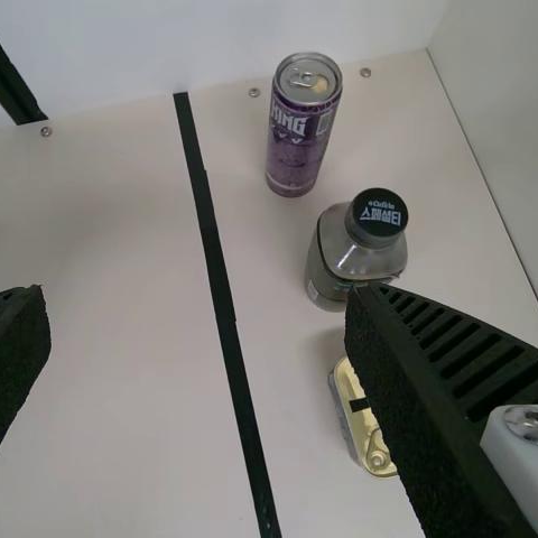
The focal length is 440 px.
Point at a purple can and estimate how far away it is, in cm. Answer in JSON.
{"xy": [308, 79], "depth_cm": 35.3}
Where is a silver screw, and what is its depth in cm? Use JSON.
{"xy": [530, 423], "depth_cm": 6.1}
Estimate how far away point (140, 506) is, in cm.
39.2
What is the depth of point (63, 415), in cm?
42.0
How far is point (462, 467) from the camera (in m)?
0.060
